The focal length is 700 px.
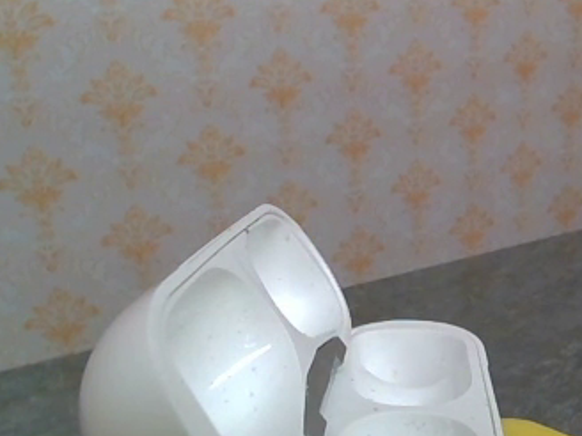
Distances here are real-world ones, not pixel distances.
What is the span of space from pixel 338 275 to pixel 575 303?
242 millimetres

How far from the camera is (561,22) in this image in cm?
74.2

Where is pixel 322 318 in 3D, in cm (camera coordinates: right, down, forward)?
(0.4, 1.3, 9.3)

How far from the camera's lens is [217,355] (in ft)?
0.210

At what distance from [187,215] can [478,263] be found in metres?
0.327

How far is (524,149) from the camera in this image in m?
0.774

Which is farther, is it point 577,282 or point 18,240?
point 577,282

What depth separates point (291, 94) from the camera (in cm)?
65.6

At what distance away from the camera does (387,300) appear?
69.8 centimetres

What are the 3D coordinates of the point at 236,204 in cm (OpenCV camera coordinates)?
(-4.9, -1.3, 66.9)

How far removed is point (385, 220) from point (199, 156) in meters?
0.210

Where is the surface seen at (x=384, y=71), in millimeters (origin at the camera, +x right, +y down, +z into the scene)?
(93, -145, 683)

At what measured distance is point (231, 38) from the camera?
62.1 cm

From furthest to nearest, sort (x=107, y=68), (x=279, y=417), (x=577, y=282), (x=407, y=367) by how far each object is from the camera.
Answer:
(x=577, y=282), (x=107, y=68), (x=407, y=367), (x=279, y=417)

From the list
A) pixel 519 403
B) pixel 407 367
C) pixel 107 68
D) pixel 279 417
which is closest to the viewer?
pixel 279 417

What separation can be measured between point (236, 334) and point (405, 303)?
633 mm

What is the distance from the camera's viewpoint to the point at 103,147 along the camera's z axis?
2.005ft

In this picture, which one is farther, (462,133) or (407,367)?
(462,133)

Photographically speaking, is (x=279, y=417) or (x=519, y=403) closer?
(x=279, y=417)

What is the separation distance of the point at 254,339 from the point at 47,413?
1.790 feet

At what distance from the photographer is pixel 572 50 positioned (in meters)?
0.758

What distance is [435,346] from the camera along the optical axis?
0.308ft

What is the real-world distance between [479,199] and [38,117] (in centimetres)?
45.6
